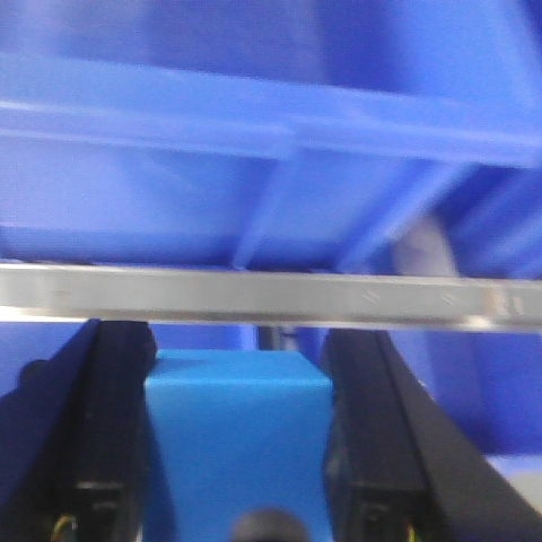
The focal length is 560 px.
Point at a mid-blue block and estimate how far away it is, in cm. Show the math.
Location: (238, 439)
Endpoints: (237, 350), (237, 518)
Span in pixels = 518 − 350 = 168 px
Real span ≈ 3.0 cm
Distance = focal length × real span / span in pixels = 560 × 3.0 / 168 = 10.0 cm
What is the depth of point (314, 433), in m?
0.098
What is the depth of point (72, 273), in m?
0.336
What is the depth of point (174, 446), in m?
0.097
